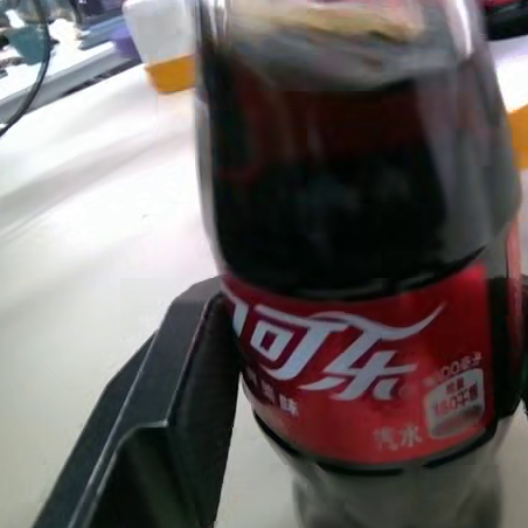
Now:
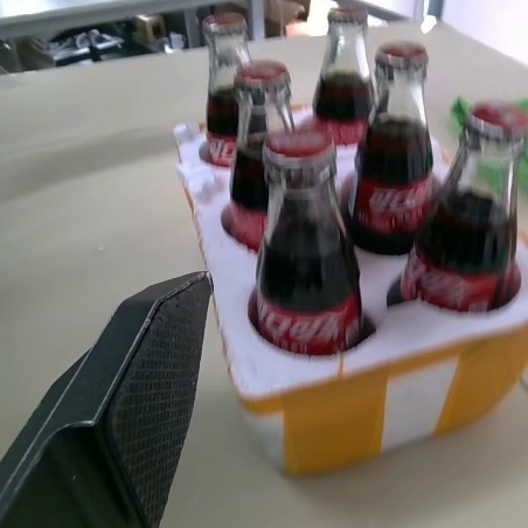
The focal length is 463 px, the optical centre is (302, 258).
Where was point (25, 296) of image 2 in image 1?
[73, 287]
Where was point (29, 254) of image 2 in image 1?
[66, 249]
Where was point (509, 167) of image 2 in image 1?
out of view
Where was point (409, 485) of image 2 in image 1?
out of view
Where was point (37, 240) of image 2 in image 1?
[72, 235]
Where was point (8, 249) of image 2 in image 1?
[42, 254]
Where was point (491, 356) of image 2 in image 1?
out of view
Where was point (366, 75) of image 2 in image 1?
out of view
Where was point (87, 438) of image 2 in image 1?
on the gripper
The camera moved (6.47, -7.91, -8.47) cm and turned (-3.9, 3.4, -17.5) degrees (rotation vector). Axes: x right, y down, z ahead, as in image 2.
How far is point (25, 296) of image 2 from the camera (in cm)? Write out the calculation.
In image 1: (73, 287)
Lens distortion: small
Corrected for the turn = (73, 287) rotated by (3.9, -3.4, 17.5) degrees = (44, 179)
Parallax in y = 179 - 296 = -117 px
Pixels from centre = 179 - 258 = -79 px
Depth = (focal length * move down - pixels from centre * move ahead) / parallax = (463 * (-7.91) - (-79) * (-8.47)) / (-117) = (-3662.33 - 669.13) / (-117) = -4331.46 / (-117) = 37.0 cm
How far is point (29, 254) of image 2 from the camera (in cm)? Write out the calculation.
In image 1: (66, 249)
Lens distortion: small
Corrected for the turn = (66, 249) rotated by (3.9, -3.4, 17.5) degrees = (48, 139)
Parallax in y = 139 - 254 = -115 px
Pixels from centre = 139 - 258 = -119 px
Depth = (focal length * move down - pixels from centre * move ahead) / parallax = (463 * (-7.91) - (-119) * (-8.47)) / (-115) = (-3662.33 - 1007.93) / (-115) = -4670.26 / (-115) = 40.6 cm
